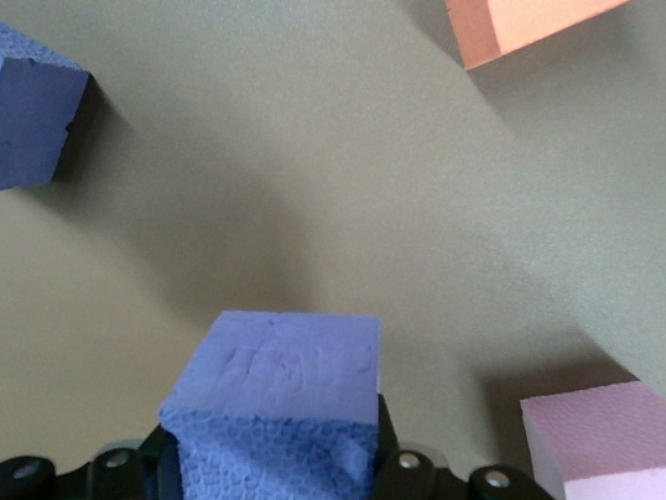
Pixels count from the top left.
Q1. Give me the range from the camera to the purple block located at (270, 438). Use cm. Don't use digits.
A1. twelve centimetres

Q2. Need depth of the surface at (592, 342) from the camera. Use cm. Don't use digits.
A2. twenty-four centimetres

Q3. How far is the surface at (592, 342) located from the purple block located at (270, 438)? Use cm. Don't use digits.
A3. eighteen centimetres

